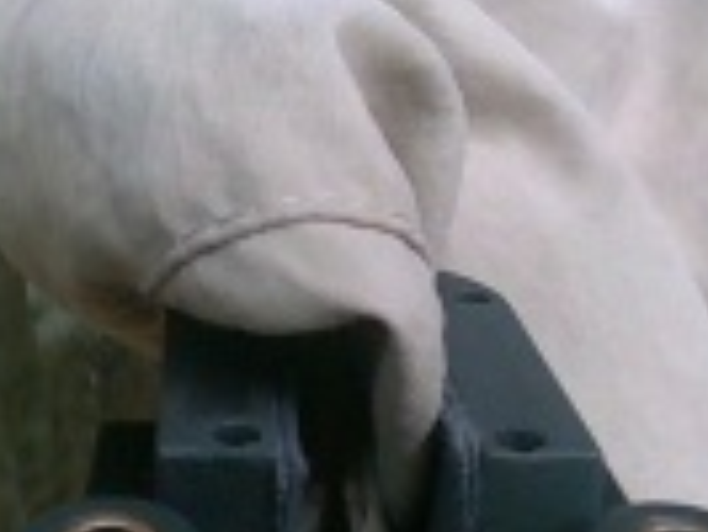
Question: I need the actual distance from the surface at (55, 204) to the surface at (550, 375), not the on-screen one.
Answer: 0.042 m

Question: I need the actual distance from the surface at (487, 513) to the surface at (354, 449), not the on-screen one.
Answer: 0.017 m

Question: I need the actual distance from the surface at (258, 18) to the surface at (534, 353), not the on-screen one.
Answer: 0.035 m

Question: Say the depth of the surface at (55, 204).
Answer: 0.095 m

Question: Checking: how far is the surface at (487, 513) from my camera right now?
Answer: 0.080 m

